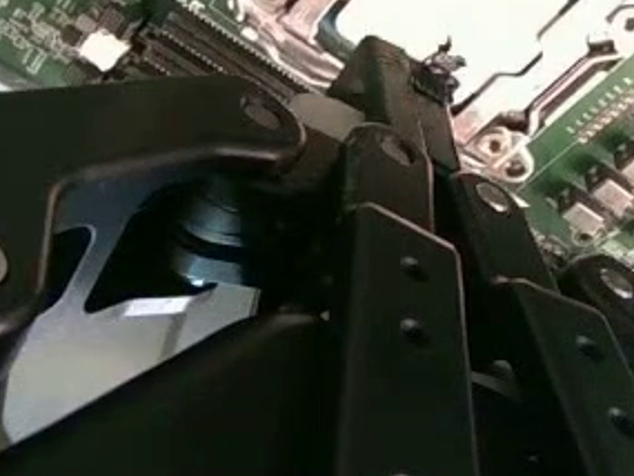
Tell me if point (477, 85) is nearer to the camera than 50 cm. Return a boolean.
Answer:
true
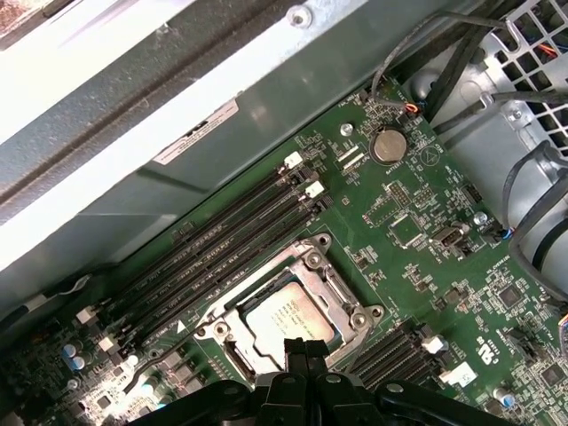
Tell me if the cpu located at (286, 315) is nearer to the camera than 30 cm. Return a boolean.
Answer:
true
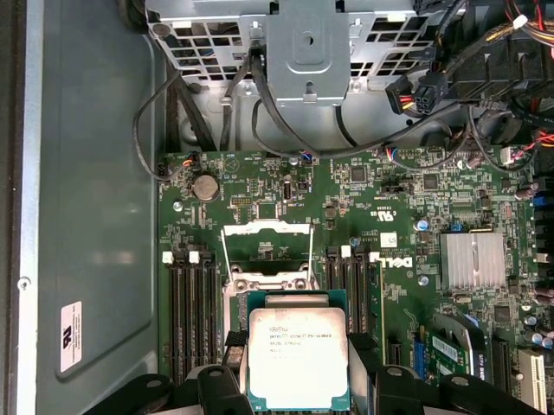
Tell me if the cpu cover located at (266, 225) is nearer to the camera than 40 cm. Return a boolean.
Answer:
true
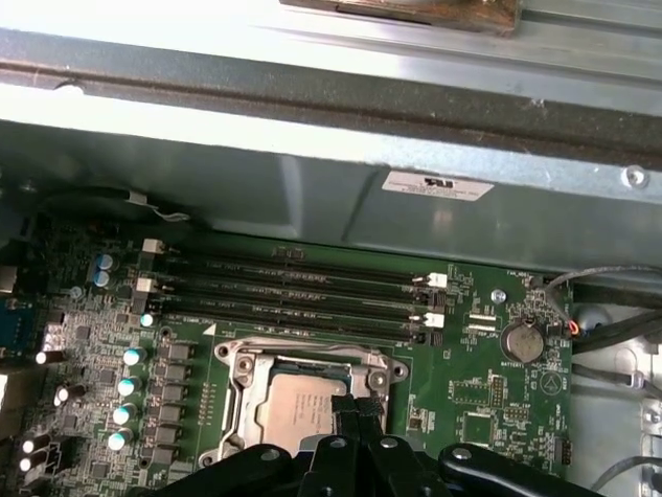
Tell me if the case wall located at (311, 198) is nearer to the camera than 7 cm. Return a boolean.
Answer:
false
